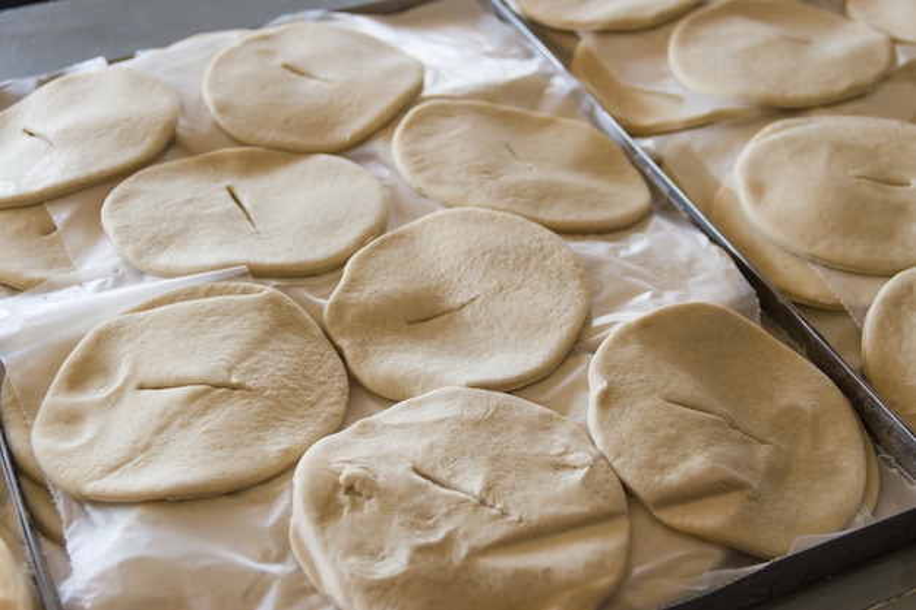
### I'm curious how long the raw dough disc at (190,397) is.
(A) 5.9 centimetres
(B) 15.0 centimetres
(C) 9.4 centimetres
(B) 15.0 centimetres

